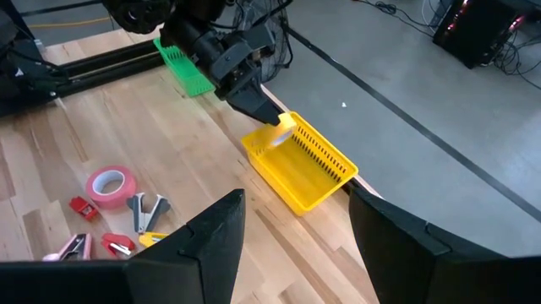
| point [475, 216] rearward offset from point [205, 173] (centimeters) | 100.8 |
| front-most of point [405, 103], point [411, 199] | point [411, 199] |
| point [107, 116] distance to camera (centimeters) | 49.6 |
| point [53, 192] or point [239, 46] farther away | point [53, 192] |
